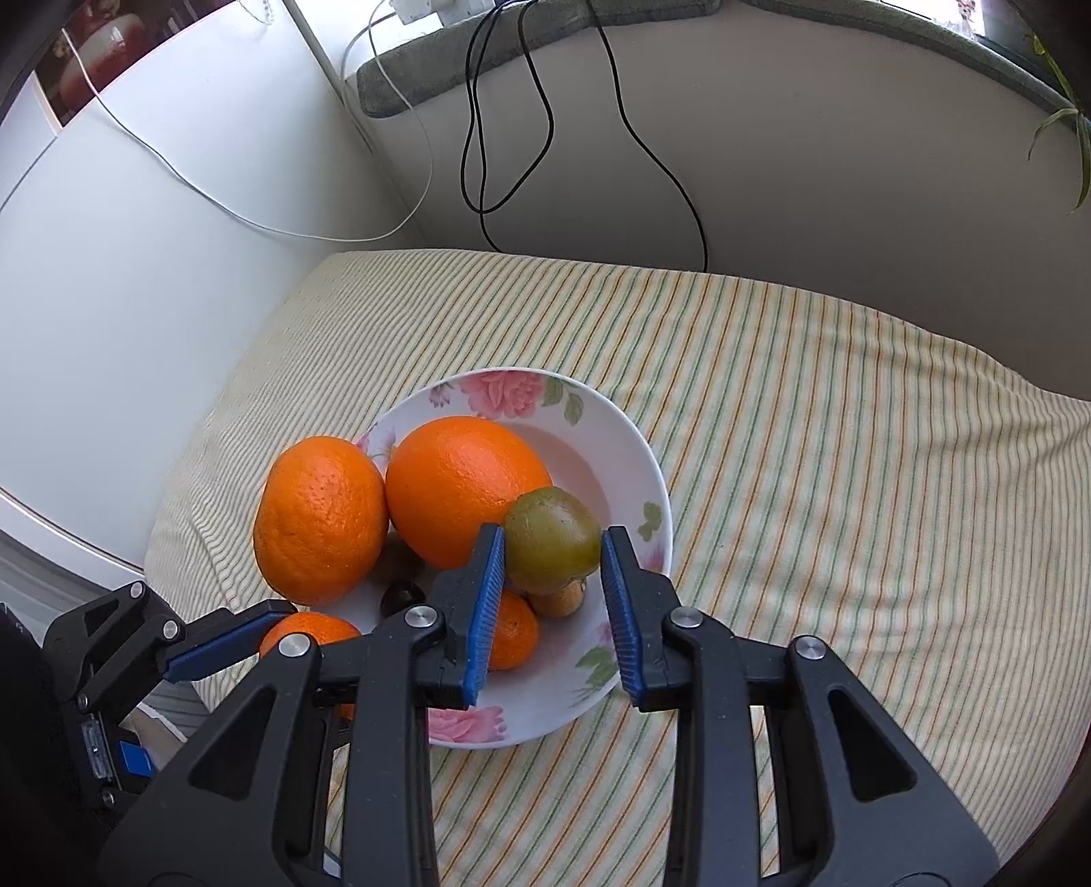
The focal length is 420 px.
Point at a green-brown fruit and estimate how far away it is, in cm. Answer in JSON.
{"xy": [551, 534], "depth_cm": 11.6}
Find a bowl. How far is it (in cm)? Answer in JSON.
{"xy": [588, 445], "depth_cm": 18.7}
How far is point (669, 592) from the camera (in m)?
0.090
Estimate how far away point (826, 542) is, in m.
0.151
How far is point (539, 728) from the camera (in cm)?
12.0
